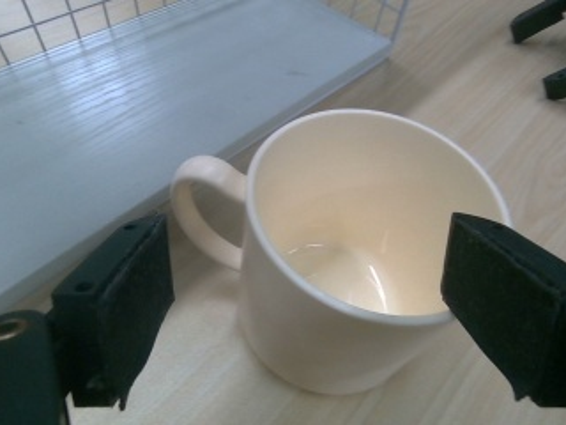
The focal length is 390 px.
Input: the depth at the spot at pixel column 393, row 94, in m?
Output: 0.303 m from the camera.
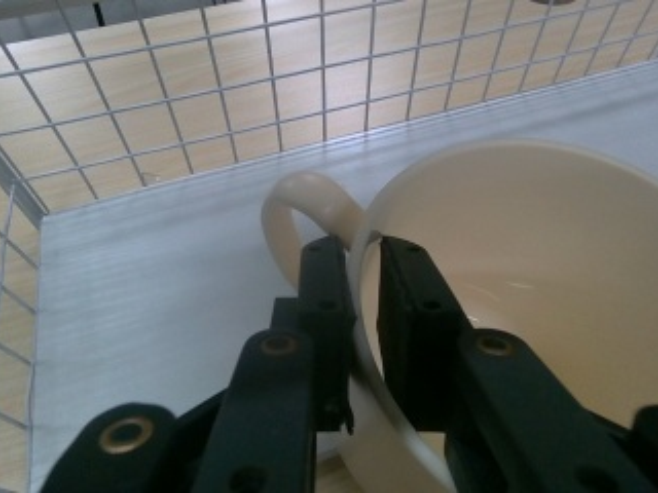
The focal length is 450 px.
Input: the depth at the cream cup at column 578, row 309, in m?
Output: 0.172 m from the camera.
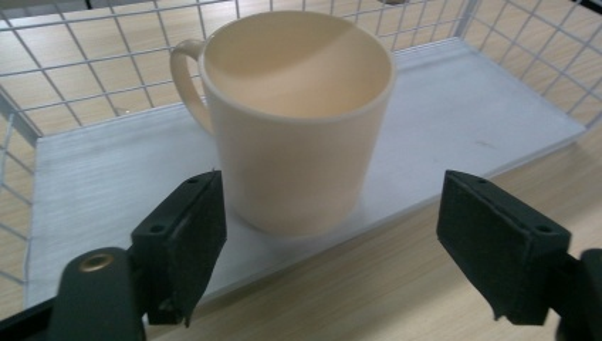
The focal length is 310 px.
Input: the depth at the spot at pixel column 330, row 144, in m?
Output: 0.121 m from the camera.
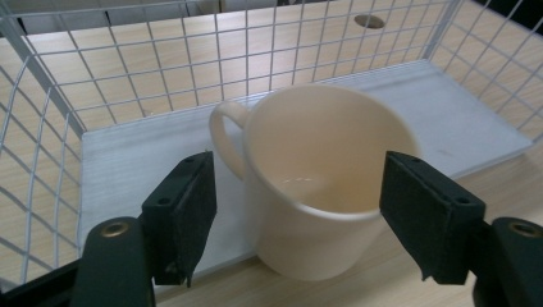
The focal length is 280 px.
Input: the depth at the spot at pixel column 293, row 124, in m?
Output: 0.187 m from the camera.
